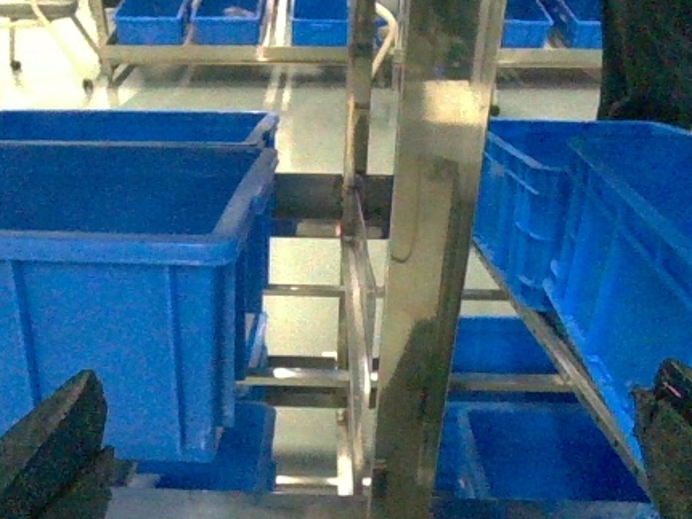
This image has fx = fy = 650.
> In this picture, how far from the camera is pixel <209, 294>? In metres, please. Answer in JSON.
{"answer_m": 0.408}
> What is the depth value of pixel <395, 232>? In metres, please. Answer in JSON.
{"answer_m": 0.291}
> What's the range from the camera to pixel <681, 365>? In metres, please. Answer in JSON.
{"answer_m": 0.104}
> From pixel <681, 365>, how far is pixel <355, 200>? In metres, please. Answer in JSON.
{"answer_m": 0.928}
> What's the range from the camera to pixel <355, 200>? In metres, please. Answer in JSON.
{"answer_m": 1.025}
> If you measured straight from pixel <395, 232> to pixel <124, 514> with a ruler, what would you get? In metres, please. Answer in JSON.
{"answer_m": 0.279}
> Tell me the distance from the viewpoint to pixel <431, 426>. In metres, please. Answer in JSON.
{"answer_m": 0.353}
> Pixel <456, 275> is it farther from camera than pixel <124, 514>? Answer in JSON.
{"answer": false}
